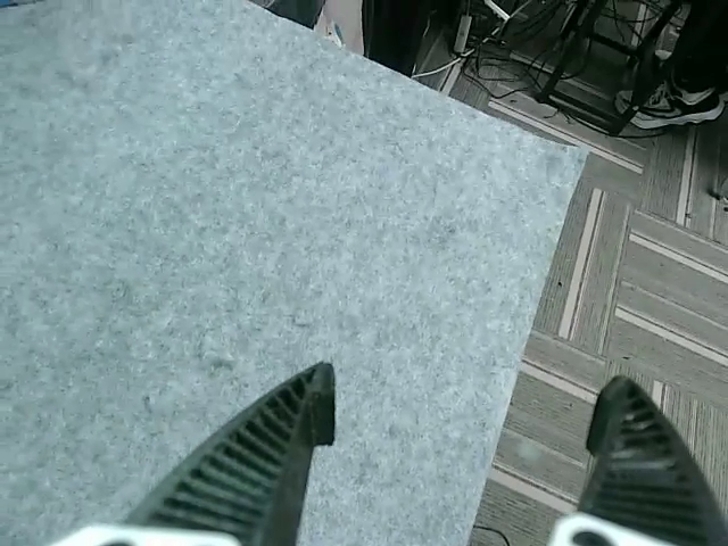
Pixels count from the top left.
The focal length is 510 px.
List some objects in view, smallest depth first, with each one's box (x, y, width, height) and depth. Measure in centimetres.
- black metal stand: [537, 0, 191, 135]; 133.4 cm
- black and white sneaker: [615, 82, 110, 48]; 148.1 cm

